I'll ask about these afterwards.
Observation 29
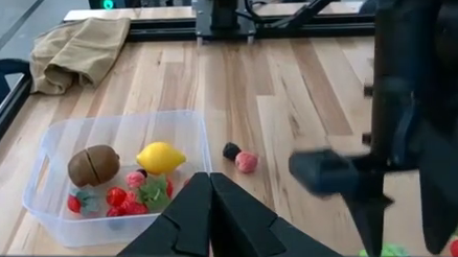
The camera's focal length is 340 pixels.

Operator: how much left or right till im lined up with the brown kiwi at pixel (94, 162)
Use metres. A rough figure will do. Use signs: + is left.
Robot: +0.12
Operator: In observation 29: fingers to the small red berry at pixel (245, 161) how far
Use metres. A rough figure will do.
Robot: 0.36
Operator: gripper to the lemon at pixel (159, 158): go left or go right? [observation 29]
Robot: left
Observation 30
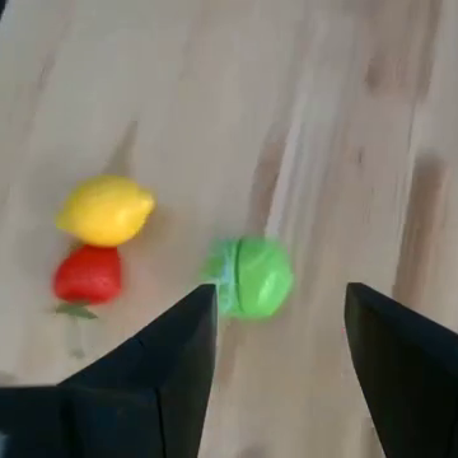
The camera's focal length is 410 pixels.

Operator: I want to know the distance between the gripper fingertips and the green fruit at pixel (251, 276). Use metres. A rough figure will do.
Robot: 0.12
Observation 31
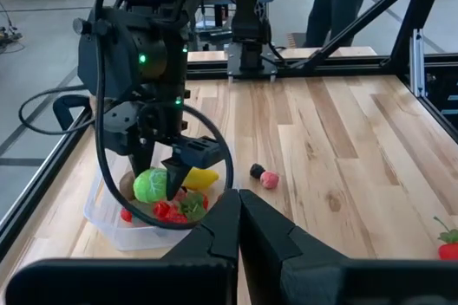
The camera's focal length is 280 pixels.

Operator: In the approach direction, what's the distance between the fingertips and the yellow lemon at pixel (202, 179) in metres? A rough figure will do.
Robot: 0.30
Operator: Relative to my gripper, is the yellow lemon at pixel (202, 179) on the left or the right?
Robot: left
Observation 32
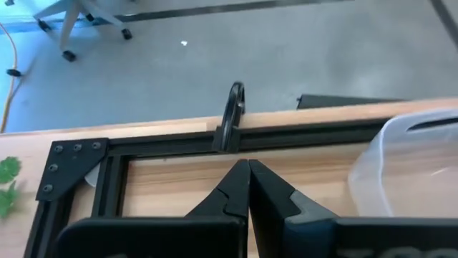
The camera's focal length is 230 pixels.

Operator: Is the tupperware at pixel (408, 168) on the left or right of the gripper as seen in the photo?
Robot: right
